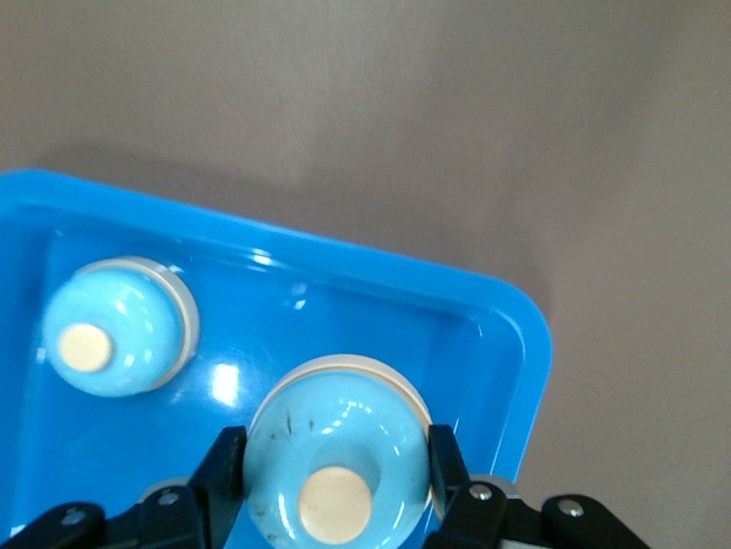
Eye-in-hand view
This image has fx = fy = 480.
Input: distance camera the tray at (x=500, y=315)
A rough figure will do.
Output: Roughly 21 centimeters.
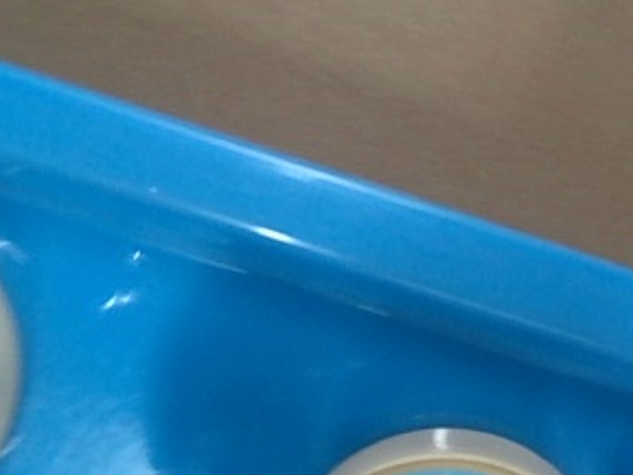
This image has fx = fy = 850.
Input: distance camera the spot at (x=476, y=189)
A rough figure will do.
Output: Roughly 16 centimeters.
